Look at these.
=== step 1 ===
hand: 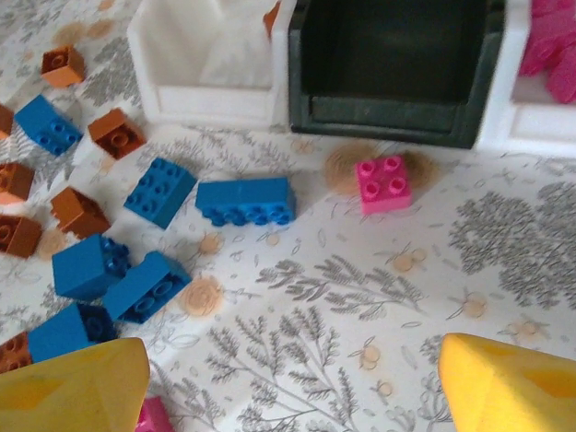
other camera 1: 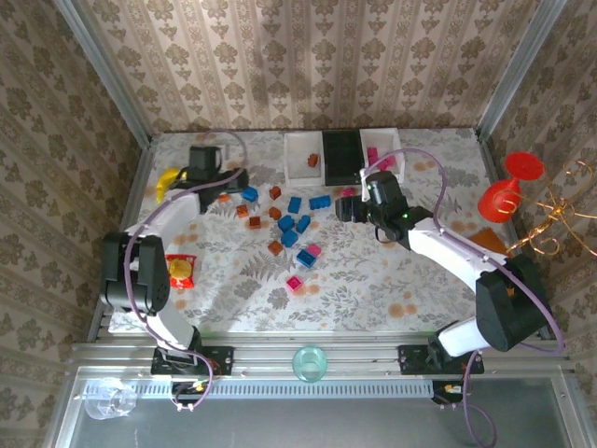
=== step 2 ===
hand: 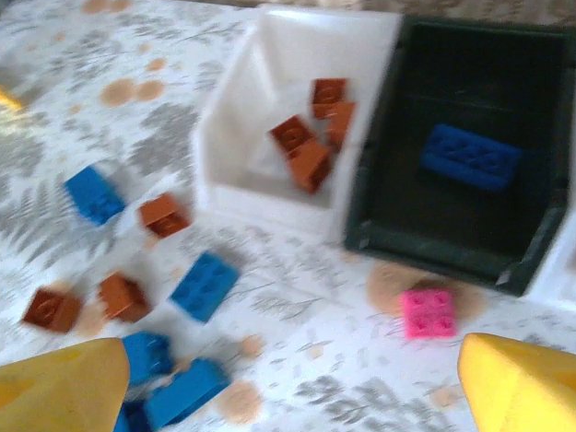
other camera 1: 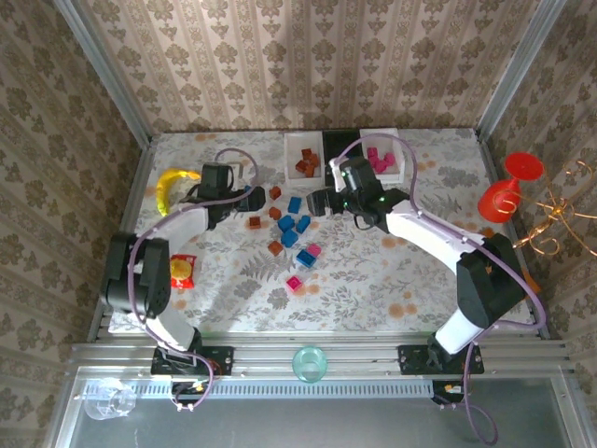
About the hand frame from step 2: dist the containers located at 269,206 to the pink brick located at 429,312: 133 mm
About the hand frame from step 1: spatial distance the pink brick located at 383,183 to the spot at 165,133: 197 mm
